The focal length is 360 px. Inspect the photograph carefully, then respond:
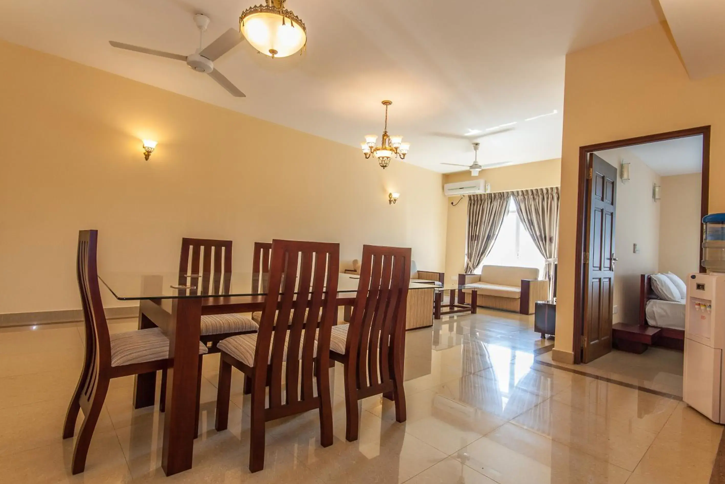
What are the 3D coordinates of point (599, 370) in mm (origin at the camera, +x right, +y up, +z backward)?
(2136, -1159, -3236)

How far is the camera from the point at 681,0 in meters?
2.09

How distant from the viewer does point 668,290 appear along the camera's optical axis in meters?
4.34

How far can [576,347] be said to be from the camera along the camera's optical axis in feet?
11.1

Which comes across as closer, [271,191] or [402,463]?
[402,463]

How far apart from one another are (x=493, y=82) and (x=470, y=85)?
0.84 ft

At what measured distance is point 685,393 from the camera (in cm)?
253

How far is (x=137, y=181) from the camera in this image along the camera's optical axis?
4471 mm

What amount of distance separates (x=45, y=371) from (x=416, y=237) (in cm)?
660

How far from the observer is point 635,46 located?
10.3 ft

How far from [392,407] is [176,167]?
4.13 meters

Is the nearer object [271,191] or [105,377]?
[105,377]

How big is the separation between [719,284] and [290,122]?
522cm

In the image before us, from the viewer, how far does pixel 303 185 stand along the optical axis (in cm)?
605

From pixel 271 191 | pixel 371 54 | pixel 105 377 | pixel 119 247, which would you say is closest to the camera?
pixel 105 377

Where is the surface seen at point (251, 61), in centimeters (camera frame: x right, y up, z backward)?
(-118, 192, -381)

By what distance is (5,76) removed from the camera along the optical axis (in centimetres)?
371

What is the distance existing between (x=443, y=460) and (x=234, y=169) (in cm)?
469

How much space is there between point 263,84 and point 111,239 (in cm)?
259

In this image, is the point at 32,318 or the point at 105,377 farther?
the point at 32,318

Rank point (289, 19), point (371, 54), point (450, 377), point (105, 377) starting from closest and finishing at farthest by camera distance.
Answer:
point (105, 377) → point (289, 19) → point (450, 377) → point (371, 54)

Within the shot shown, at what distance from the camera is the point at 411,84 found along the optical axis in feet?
13.8

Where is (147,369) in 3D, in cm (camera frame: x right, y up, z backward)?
(-100, -59, -167)
